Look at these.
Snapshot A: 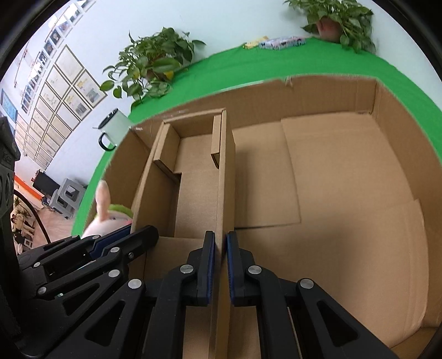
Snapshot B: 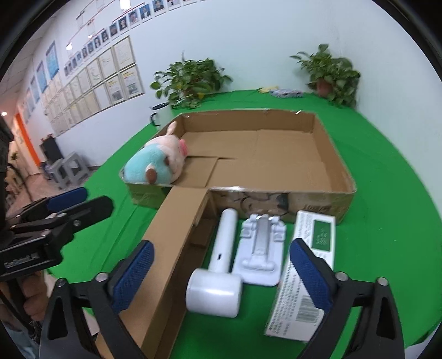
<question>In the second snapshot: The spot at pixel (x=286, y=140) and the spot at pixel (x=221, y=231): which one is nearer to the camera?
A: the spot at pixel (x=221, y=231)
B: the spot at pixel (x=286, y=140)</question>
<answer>A</answer>
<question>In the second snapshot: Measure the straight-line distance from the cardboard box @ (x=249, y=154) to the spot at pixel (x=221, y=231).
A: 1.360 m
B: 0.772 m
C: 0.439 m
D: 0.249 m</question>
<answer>D</answer>
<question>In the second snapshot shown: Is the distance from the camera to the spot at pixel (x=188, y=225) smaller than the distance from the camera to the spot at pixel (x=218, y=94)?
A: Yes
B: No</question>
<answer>A</answer>
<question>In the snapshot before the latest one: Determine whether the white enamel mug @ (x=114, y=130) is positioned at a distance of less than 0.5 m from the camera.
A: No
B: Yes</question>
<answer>B</answer>
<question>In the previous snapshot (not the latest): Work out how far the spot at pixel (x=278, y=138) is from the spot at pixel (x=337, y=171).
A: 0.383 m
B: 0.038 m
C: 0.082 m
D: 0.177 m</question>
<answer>C</answer>
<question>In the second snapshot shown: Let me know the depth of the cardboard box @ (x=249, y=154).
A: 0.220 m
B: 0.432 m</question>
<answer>B</answer>
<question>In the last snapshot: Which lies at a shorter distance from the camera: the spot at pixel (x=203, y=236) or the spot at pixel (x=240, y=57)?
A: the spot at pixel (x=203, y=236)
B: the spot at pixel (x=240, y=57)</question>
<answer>A</answer>
